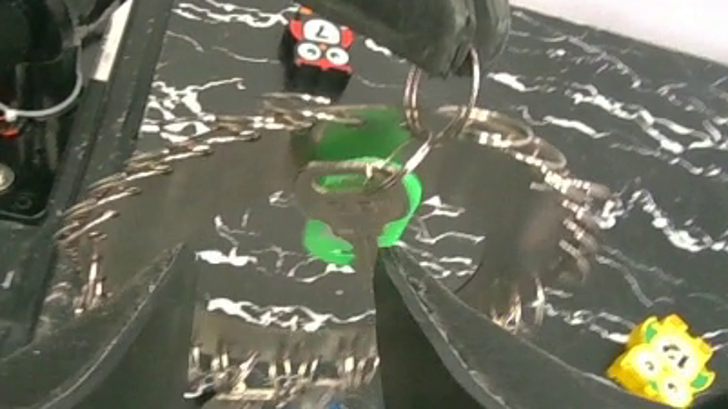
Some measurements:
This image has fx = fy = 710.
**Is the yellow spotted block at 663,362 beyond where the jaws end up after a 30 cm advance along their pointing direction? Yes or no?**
no

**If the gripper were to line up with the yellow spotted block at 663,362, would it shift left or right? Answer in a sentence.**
The yellow spotted block at 663,362 lies to the gripper's right.

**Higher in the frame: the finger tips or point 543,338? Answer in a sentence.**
In the frame, the finger tips appear higher than point 543,338.

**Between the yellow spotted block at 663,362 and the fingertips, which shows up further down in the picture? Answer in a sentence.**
In the picture, the yellow spotted block at 663,362 appears further down.

